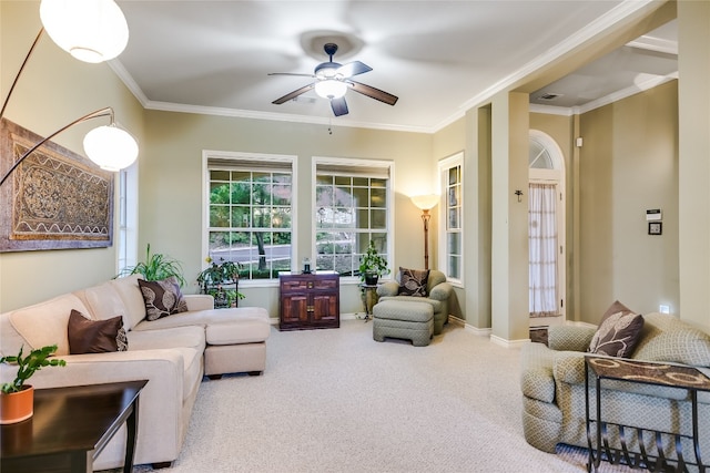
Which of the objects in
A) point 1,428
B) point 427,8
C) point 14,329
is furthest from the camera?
point 427,8

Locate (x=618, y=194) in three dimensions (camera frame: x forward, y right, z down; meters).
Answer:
(4.77, 3.41, -0.55)

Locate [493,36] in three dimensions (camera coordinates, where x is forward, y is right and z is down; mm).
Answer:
(3311, 1243, -1807)

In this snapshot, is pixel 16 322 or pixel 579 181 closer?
pixel 16 322

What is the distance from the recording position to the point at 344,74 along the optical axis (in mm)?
3229

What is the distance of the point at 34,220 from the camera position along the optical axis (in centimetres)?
245

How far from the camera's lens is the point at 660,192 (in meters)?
4.29

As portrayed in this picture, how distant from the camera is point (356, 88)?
3494 millimetres

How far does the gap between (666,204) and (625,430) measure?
3337 mm

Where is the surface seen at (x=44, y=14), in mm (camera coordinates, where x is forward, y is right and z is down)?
(1476, -1244, -890)

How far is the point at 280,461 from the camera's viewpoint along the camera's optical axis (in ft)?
6.91

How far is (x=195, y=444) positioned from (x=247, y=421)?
0.37 meters

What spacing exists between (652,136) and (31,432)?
5.94 metres

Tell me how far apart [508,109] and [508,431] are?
132 inches

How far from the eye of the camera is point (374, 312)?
4.51 metres

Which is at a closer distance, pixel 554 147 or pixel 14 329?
pixel 14 329

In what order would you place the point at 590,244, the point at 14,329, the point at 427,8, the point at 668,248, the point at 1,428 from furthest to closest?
1. the point at 590,244
2. the point at 668,248
3. the point at 427,8
4. the point at 14,329
5. the point at 1,428

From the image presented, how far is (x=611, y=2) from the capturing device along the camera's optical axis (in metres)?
2.80

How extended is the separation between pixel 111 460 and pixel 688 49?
14.0ft

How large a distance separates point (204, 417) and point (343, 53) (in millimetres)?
3396

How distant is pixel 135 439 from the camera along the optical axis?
184 centimetres

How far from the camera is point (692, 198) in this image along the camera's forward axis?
7.78 feet
